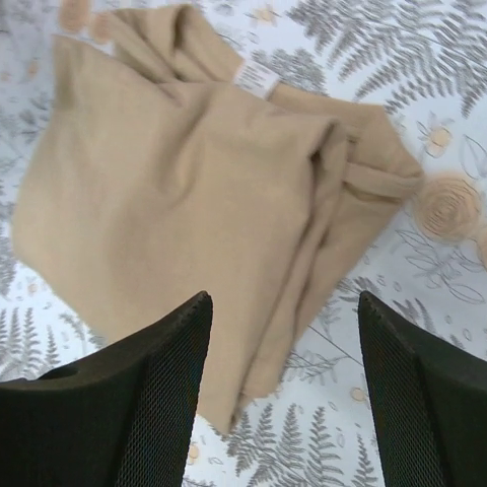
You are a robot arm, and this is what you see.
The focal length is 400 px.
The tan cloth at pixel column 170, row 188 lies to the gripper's left.
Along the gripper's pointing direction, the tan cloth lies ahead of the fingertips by 120mm.
